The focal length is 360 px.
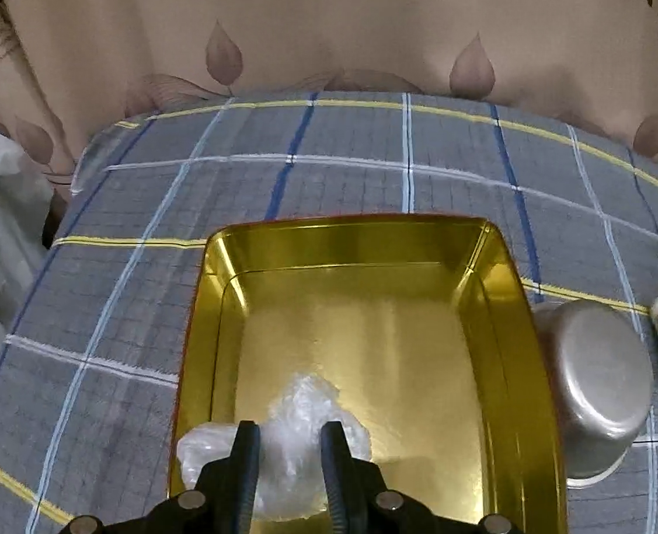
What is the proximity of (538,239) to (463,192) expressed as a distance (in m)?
0.075

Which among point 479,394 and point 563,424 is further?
point 479,394

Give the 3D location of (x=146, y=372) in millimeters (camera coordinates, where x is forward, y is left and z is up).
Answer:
(201, 117, -65)

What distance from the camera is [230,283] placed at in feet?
0.726

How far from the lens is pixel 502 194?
29.2 cm

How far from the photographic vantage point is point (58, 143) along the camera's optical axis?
1.190 ft

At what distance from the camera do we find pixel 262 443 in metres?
0.116

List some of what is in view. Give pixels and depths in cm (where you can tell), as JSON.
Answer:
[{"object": "crumpled clear plastic bag", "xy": [295, 445]}, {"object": "gold tin", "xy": [515, 341], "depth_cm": 17.4}]

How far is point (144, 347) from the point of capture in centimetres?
21.3

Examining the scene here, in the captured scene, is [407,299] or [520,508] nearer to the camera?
[520,508]

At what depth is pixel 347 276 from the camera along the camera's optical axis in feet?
0.775

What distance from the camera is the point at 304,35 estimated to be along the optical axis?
1.146 feet

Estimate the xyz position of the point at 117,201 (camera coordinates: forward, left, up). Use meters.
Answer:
(0.310, 0.207, 0.074)

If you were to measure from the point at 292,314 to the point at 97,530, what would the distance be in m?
0.177

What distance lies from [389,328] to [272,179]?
0.169m

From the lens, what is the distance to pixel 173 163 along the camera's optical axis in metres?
0.338

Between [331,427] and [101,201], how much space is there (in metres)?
0.335

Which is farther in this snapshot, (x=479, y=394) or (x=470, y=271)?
(x=470, y=271)
